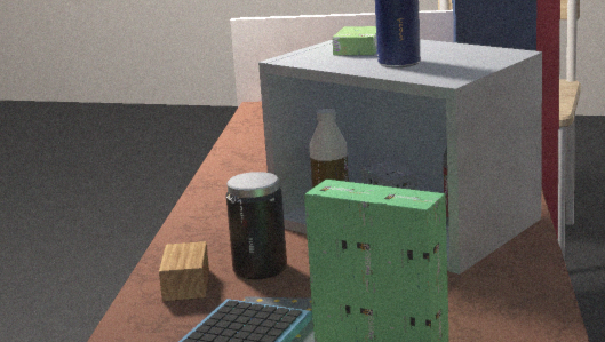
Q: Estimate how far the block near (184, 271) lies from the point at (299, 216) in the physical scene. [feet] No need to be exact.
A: That's roughly 1 foot.
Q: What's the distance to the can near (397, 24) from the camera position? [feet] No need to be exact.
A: Estimated at 5 feet.
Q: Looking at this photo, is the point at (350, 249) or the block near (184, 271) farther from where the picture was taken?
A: Probably the block near (184, 271).
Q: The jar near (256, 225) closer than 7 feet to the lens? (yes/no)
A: Yes.
